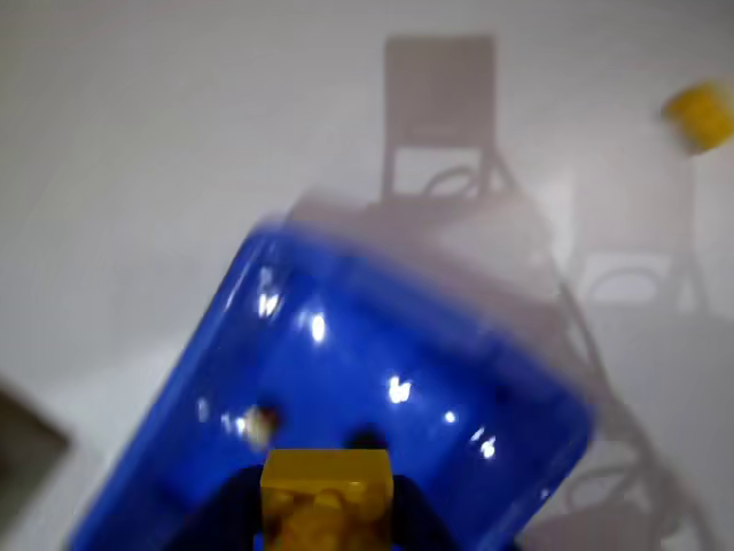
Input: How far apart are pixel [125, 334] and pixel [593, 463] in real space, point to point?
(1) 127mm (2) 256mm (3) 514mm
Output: (2)
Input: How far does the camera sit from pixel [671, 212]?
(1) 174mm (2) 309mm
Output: (1)
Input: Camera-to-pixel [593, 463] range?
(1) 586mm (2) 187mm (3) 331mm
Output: (2)
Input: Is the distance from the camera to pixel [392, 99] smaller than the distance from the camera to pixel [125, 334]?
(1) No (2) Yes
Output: (2)
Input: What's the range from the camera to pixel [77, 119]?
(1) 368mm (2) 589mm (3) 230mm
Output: (3)
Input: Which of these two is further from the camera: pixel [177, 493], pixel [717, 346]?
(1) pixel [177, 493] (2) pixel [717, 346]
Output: (1)
